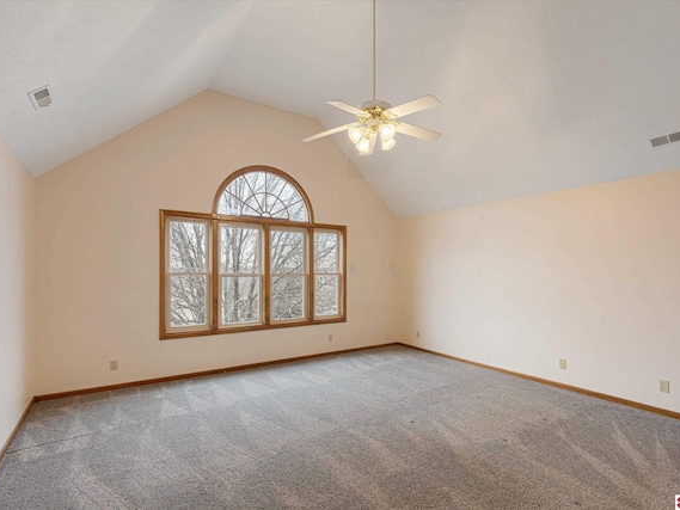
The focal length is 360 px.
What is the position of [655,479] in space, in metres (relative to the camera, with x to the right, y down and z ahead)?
(2.06, 1.47, 2.29)

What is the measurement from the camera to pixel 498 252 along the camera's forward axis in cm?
495

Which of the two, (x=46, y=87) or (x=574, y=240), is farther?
(x=574, y=240)

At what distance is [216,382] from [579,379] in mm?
4244

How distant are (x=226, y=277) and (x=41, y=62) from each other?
10.8 feet

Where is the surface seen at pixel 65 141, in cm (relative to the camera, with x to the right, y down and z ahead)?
(-260, -108, 349)

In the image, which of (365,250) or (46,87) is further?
(365,250)

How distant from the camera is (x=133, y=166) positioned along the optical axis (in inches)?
173

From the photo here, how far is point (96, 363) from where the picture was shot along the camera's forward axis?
415 cm

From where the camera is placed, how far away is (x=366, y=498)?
2176mm

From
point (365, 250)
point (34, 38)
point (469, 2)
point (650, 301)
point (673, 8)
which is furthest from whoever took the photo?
point (365, 250)

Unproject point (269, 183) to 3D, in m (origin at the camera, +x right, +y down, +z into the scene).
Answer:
(-1.04, -1.07, 5.40)

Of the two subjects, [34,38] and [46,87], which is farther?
[46,87]

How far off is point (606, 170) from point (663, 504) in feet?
9.89

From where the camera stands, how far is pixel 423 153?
16.5 ft

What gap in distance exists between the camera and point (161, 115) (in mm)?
4583

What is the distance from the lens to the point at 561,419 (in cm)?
324

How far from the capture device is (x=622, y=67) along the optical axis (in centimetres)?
284

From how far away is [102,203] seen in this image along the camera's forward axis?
422 cm

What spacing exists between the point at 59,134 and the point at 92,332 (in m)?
2.15

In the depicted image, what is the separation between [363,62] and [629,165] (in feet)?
9.60

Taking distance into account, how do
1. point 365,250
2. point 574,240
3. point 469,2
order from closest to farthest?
point 469,2 → point 574,240 → point 365,250

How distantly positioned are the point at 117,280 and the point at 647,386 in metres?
5.79
